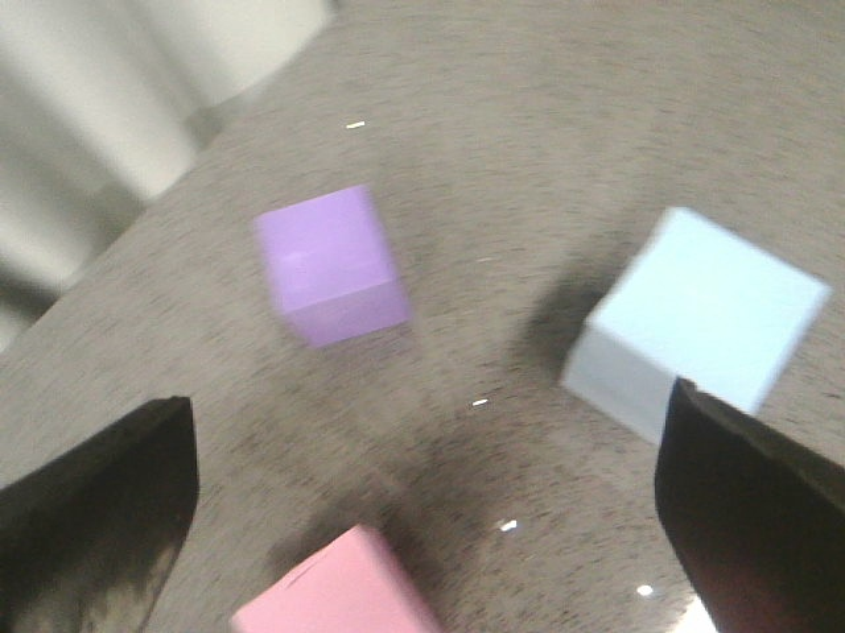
I'm about to grab the purple cube. How wide is it? Answer: 0.062 metres
